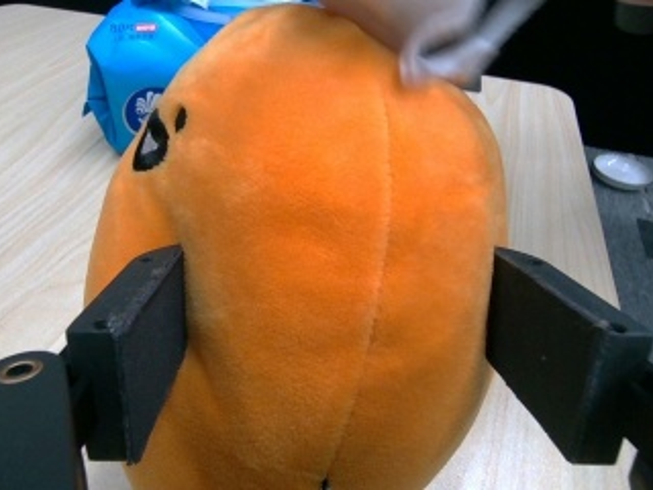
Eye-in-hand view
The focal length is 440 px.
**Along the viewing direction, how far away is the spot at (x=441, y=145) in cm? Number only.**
8.0

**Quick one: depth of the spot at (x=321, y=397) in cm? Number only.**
7.3

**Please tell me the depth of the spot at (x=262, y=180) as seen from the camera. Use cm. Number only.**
7.3

